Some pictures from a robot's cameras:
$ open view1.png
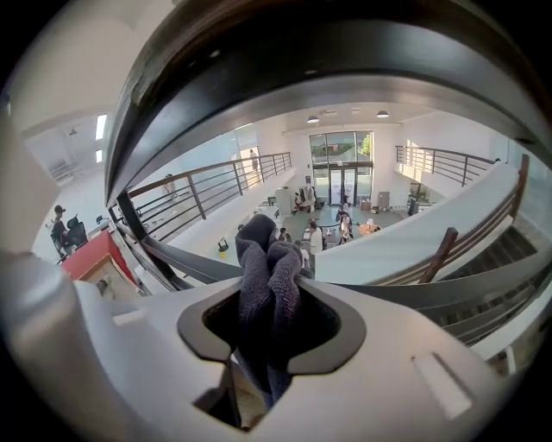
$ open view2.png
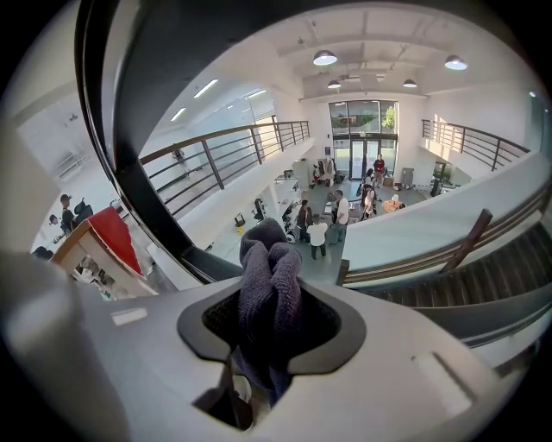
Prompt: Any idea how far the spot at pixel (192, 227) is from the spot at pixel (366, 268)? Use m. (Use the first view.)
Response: 2.89

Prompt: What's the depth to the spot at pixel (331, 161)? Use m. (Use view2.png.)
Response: 6.28

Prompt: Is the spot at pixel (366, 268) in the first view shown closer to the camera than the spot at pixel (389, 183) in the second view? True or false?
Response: true

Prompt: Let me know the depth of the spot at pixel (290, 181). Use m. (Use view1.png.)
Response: 7.54

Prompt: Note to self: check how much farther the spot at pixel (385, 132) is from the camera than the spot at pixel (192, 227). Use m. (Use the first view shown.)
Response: 2.59

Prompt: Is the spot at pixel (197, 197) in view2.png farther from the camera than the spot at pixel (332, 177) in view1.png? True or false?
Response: false

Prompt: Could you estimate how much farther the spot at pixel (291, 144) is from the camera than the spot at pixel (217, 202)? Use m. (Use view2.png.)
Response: 2.61

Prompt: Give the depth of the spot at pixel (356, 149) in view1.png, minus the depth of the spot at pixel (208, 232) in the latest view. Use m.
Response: 4.12

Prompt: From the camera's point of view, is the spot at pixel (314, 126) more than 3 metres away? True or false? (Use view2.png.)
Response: true

